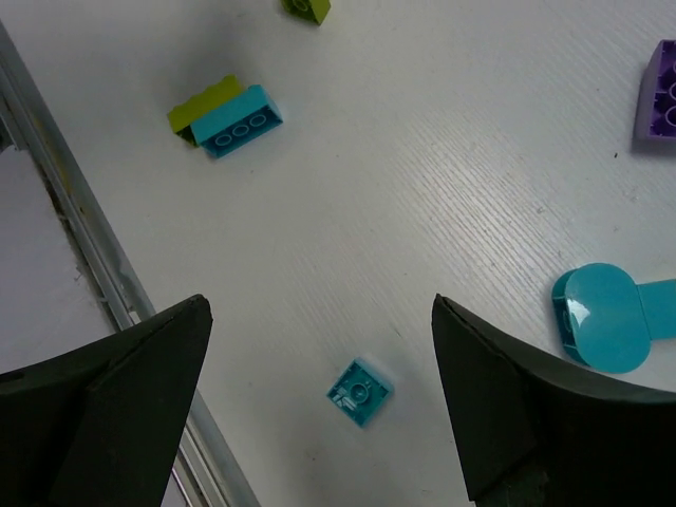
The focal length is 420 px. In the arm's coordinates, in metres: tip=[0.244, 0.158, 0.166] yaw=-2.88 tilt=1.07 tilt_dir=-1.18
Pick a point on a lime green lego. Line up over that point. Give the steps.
Lime green lego: at (222, 92)
Where the gripper would land: (378, 319)
Offset right in the image ~ -0.116 m
Offset up in the image ~ 0.172 m
Image right, in the arm's axes = (cos(yaw), sin(yaw)) = (cos(-2.88), sin(-2.88)) = (-0.966, -0.259)
Image up, in the arm's axes = (-sin(yaw), cos(yaw)) = (0.259, -0.966)
Move = offset right * image right + offset up * image up = -0.116 * (-0.966, -0.259) + 0.172 * (0.259, -0.966) = (0.157, -0.136) m
Target = tip + move = (0.244, 0.158) + (0.157, -0.136) = (0.401, 0.022) m
Length of the move = sqrt(0.157**2 + (-0.136)**2) = 0.208 m
Lined up before the move (within 0.02 m)? 0.208 >= 0.02, so no
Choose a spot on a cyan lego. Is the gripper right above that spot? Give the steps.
Cyan lego: at (360, 391)
Where the gripper would land: (378, 319)
Offset right in the image ~ -0.011 m
Offset up in the image ~ -0.049 m
Image right, in the arm's axes = (cos(yaw), sin(yaw)) = (cos(-2.88), sin(-2.88)) = (-0.966, -0.259)
Image up, in the arm's axes = (-sin(yaw), cos(yaw)) = (0.259, -0.966)
Move = offset right * image right + offset up * image up = -0.011 * (-0.966, -0.259) + (-0.049) * (0.259, -0.966) = (-0.002, 0.050) m
Target = tip + move = (0.244, 0.158) + (-0.002, 0.050) = (0.242, 0.208) m
Length of the move = sqrt((-0.002)**2 + 0.050**2) = 0.050 m
Lined up (within 0.02 m)? 0.050 >= 0.02, so no
